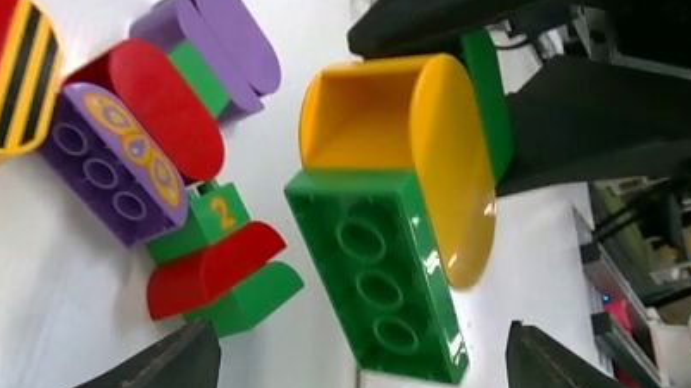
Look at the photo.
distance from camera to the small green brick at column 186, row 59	288 millimeters
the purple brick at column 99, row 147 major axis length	60 millimeters
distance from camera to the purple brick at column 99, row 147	243 millimeters
